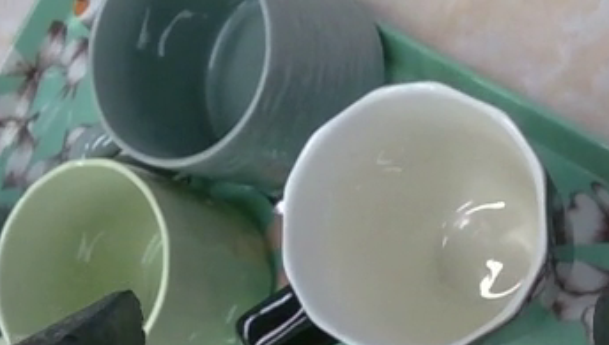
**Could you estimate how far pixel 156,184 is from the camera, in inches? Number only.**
12.0

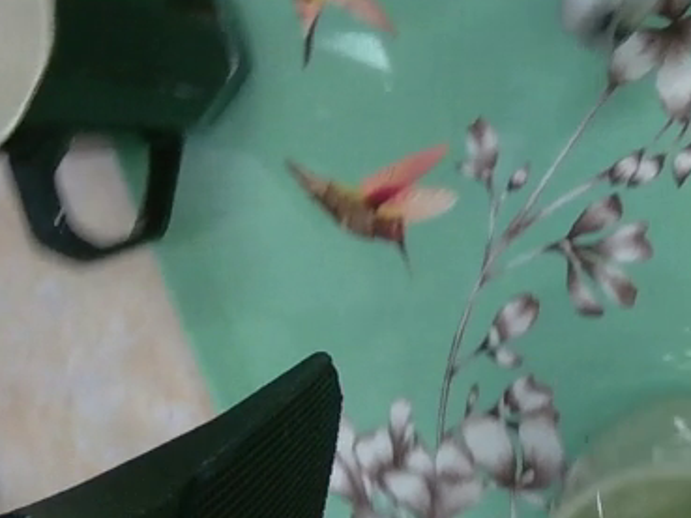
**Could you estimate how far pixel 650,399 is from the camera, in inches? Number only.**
11.1

